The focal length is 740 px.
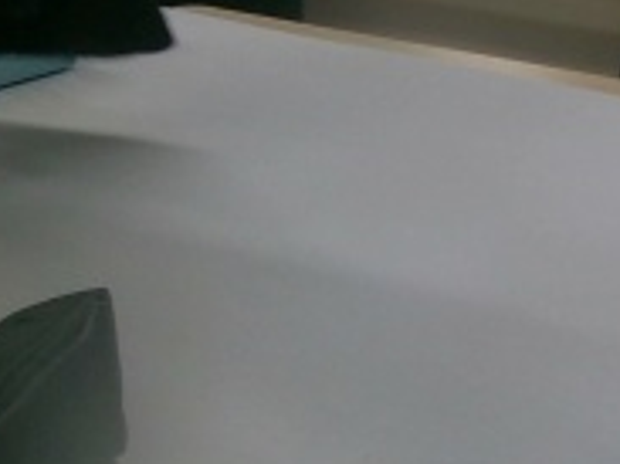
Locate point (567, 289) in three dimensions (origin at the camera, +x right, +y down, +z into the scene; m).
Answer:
(0.093, 0.021, 0.256)

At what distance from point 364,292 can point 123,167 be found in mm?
159

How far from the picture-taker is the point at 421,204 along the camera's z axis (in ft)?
1.043

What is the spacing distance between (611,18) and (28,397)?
5.146 feet

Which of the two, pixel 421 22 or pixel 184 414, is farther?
pixel 421 22

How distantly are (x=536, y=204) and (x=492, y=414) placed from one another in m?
0.136

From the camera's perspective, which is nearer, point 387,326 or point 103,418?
point 103,418

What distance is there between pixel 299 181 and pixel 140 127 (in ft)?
0.375

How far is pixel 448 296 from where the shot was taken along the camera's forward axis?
0.256 meters

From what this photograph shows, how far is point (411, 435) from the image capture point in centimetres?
19.8

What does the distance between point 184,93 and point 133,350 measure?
25.2cm

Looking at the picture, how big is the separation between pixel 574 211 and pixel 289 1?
1.300m

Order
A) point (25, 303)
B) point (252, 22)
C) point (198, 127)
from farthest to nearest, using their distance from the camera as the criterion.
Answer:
1. point (252, 22)
2. point (198, 127)
3. point (25, 303)

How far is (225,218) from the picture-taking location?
31.6 centimetres

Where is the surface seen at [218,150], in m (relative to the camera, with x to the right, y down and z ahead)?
(-0.044, -0.040, 0.379)

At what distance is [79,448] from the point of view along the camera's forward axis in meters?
0.082

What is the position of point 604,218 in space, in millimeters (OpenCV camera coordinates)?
(125, -6, 300)

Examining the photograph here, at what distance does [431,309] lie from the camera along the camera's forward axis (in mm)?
250

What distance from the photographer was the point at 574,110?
41.4 centimetres

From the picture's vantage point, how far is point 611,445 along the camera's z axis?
0.619 feet

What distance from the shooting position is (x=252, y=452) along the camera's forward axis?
0.198 metres

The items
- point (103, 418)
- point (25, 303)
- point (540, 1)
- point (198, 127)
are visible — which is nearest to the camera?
point (103, 418)

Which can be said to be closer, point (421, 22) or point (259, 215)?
point (259, 215)
